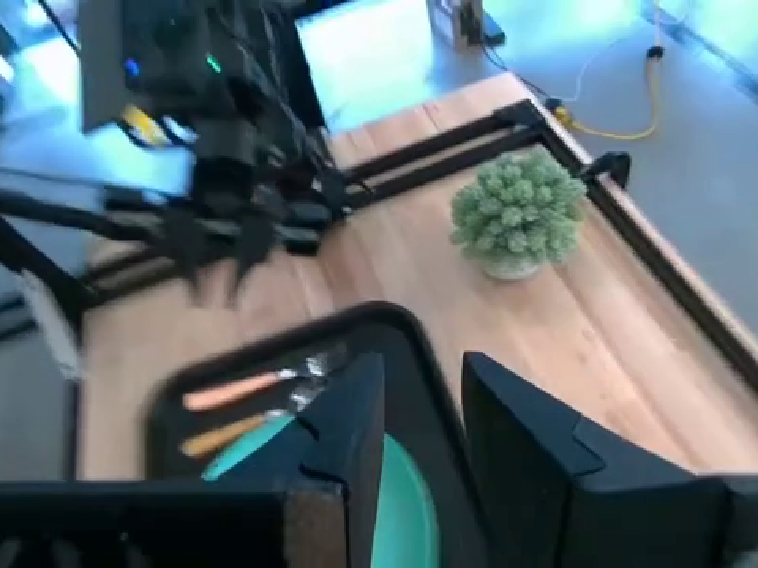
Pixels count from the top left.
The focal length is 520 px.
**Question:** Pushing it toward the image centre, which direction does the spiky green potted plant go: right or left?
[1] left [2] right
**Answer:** 1

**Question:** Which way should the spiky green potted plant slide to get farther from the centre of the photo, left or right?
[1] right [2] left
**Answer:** 1

